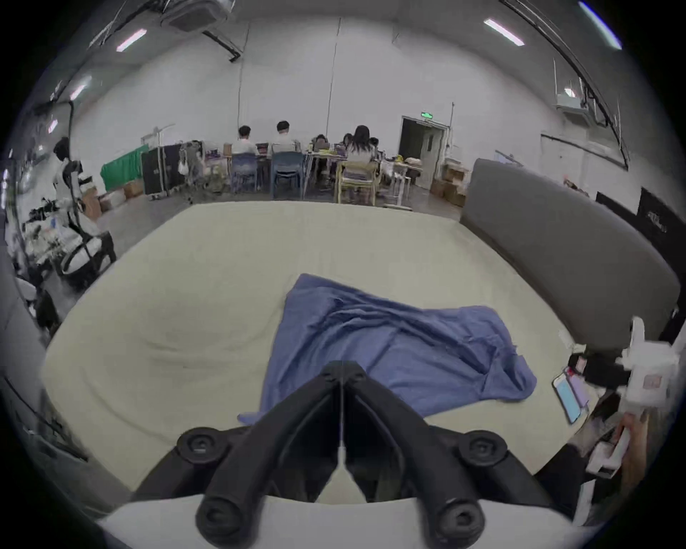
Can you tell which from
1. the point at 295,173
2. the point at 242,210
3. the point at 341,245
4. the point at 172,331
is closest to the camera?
the point at 172,331

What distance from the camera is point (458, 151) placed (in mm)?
5093

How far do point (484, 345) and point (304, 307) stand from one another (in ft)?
1.494

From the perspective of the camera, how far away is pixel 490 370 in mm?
350

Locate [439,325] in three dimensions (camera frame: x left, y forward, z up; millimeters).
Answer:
(-236, 455, -123)

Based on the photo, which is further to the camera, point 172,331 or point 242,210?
point 242,210

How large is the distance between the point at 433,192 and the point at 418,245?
583.6 centimetres

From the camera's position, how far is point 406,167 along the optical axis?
2.703 metres

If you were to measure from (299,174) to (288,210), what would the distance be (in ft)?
6.831

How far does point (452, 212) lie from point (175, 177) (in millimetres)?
6700

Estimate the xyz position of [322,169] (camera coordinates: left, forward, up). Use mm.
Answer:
(491, 4275, 2447)

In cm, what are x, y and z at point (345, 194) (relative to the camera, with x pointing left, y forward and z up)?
(-4.0, 332.1, 138.6)

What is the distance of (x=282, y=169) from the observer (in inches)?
104.25

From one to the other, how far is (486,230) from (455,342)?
101.6 cm

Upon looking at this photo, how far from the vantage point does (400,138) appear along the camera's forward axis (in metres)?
4.909

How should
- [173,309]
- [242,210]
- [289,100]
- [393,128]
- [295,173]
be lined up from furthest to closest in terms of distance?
[393,128] > [289,100] > [295,173] > [242,210] > [173,309]

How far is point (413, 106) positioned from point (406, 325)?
6.588m

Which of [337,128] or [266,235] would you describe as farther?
[337,128]

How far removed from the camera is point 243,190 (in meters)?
3.482

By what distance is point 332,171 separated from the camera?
417.7 centimetres

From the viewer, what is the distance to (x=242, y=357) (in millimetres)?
357

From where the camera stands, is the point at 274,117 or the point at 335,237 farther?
the point at 274,117

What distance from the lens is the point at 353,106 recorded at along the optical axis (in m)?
4.309
